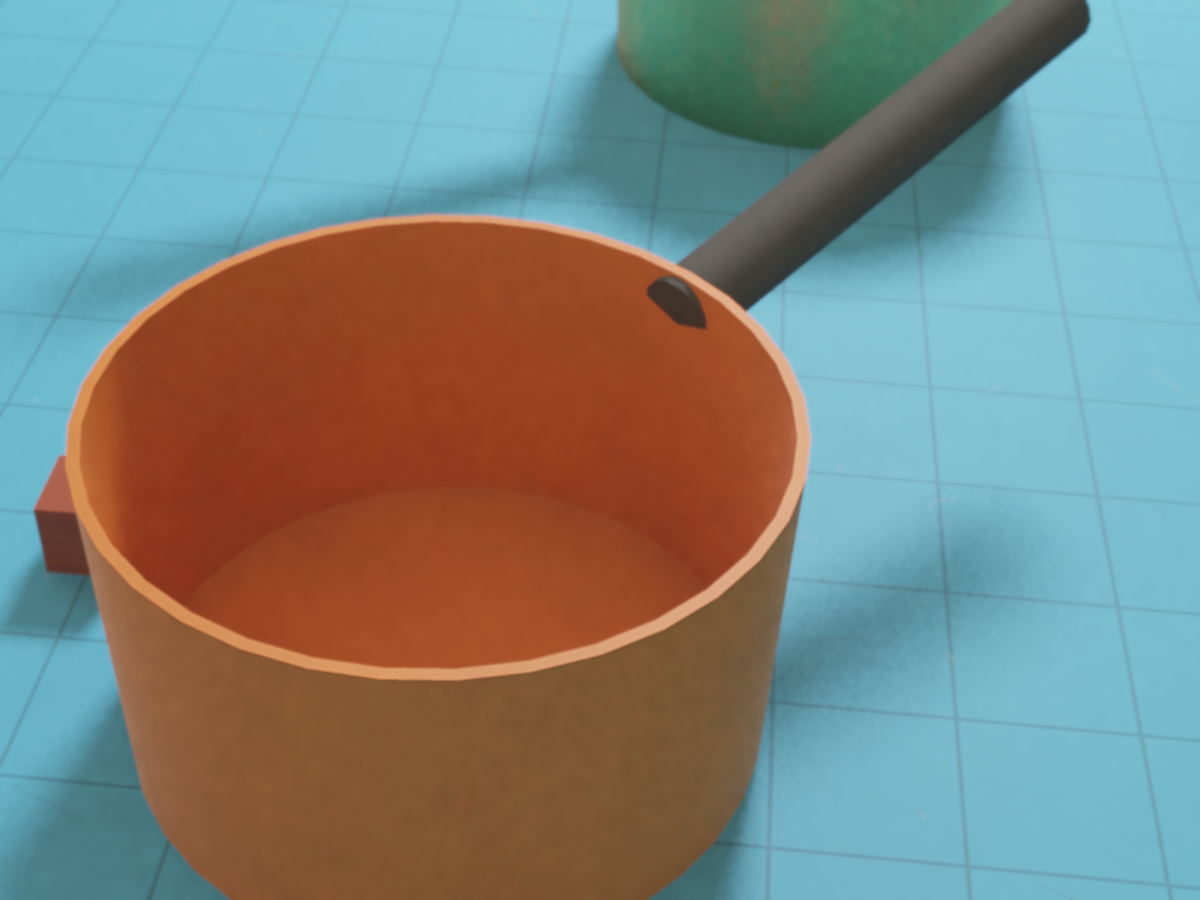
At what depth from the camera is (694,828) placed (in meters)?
0.430

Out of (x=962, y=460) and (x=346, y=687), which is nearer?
(x=346, y=687)

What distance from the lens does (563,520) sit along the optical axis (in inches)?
20.86

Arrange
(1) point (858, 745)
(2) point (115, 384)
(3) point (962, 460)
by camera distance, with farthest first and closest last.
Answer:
1. (3) point (962, 460)
2. (1) point (858, 745)
3. (2) point (115, 384)

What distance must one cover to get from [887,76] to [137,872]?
415mm

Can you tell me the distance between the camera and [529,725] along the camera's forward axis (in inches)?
14.52

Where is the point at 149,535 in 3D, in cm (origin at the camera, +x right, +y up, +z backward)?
(-11.6, -2.2, -47.0)

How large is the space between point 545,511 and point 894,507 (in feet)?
0.345

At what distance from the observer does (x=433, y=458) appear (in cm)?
53.3

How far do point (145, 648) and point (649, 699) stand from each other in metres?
0.107

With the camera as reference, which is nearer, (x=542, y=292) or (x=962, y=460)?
(x=542, y=292)

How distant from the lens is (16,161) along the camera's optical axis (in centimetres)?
68.3

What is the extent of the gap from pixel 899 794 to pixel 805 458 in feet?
0.334

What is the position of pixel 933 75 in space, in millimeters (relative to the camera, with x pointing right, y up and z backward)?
(95, 106, -516)

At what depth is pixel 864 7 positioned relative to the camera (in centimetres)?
66.8

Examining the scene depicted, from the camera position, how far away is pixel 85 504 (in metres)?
0.392

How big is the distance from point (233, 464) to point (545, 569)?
91mm

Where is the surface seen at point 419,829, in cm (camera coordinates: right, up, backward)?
(-3.8, -8.1, -38.7)

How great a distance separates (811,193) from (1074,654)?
14.6 cm

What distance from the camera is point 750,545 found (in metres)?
0.476

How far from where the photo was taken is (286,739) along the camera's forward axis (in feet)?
1.229

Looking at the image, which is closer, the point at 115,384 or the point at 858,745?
the point at 115,384

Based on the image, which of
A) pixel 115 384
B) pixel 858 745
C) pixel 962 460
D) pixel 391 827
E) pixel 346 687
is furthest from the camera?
pixel 962 460
